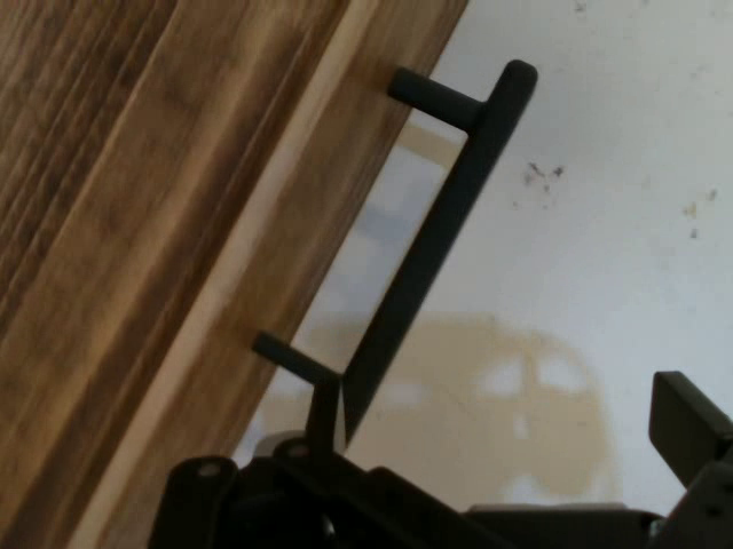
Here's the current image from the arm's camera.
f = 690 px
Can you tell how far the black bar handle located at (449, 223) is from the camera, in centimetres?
27.4 centimetres.
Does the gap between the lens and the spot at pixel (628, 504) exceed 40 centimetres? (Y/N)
N.
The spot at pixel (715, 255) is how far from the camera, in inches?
12.8 inches.
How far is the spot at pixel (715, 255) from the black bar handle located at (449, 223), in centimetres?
13.9 centimetres.
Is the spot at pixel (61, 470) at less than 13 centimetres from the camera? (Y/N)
N.
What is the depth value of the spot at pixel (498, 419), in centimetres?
33.4 centimetres.
